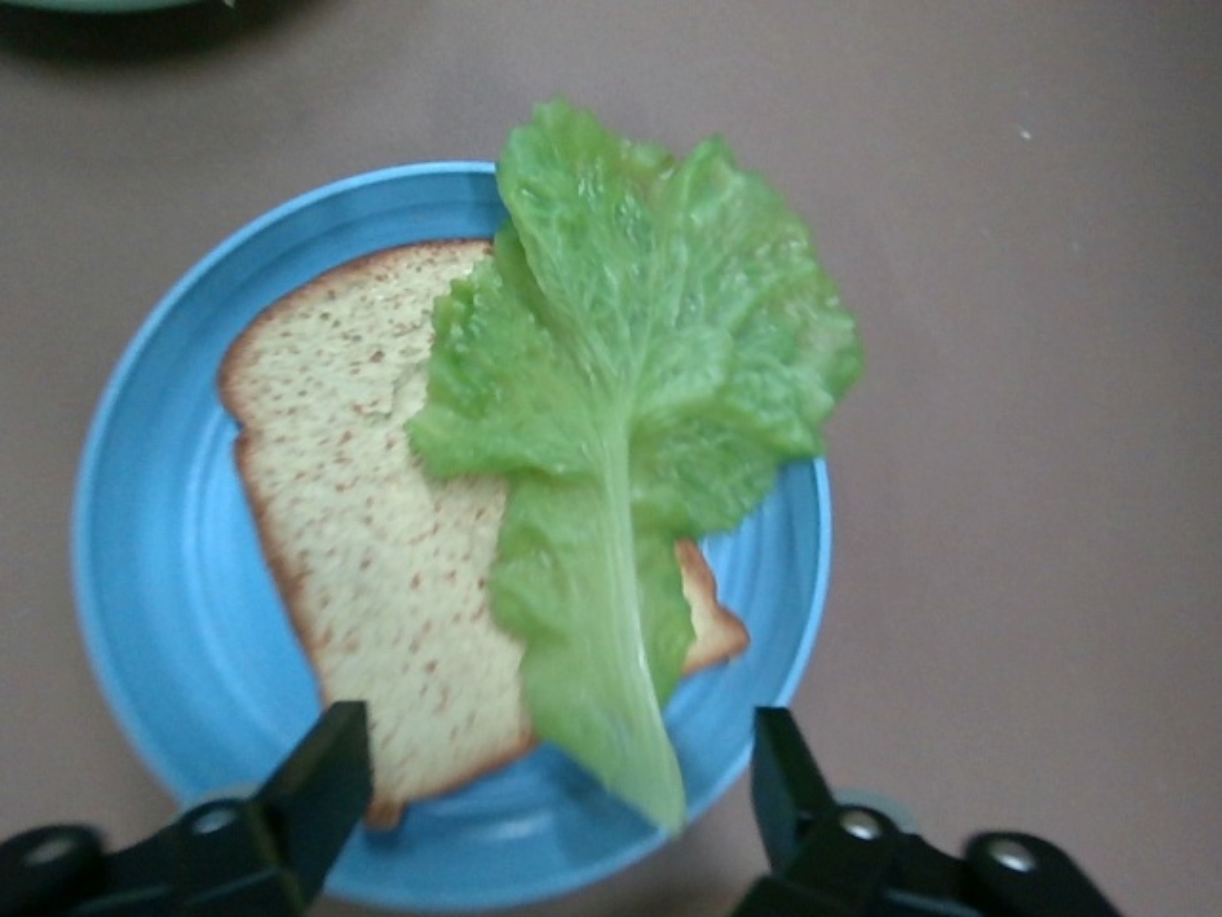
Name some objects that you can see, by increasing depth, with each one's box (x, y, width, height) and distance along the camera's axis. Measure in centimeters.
1. green lettuce leaf: [409, 99, 452, 734]; 18.9 cm
2. bread slice: [218, 241, 530, 586]; 19.4 cm
3. blue plate: [73, 162, 758, 747]; 19.5 cm

